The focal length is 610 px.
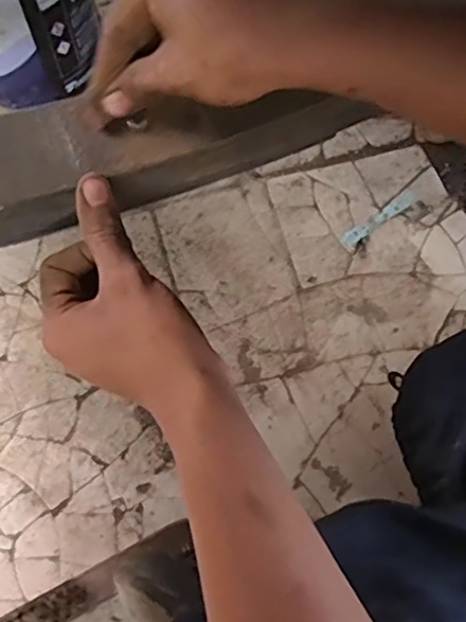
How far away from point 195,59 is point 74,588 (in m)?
0.394

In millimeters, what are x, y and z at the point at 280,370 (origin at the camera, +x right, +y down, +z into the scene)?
(44, 56, 571)

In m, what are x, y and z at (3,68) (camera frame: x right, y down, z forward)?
(-0.224, -0.236, 0.608)

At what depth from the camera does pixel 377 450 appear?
54.0cm

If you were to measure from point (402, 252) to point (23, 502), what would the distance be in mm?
428

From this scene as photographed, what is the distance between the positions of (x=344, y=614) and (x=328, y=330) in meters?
0.332

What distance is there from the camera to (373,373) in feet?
1.871

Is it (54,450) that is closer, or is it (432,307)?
(54,450)

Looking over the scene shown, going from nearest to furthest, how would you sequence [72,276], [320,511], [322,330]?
1. [72,276]
2. [320,511]
3. [322,330]

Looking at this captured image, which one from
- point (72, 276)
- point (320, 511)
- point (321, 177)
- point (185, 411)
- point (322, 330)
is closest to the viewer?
point (185, 411)

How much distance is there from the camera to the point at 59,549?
511 mm

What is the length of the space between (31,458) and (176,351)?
29.9 cm

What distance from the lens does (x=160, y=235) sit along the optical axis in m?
0.624

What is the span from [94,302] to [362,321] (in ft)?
1.090

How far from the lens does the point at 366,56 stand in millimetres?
284

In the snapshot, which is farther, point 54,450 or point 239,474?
point 54,450

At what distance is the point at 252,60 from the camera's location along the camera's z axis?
302mm

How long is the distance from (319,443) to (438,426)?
0.374ft

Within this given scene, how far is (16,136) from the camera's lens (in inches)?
14.18

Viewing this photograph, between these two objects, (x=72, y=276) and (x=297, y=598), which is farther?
(x=72, y=276)

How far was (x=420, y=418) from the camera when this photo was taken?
0.481 metres

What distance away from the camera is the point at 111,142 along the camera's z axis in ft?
1.196

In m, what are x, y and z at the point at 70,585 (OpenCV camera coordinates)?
(-0.128, 0.217, 0.473)
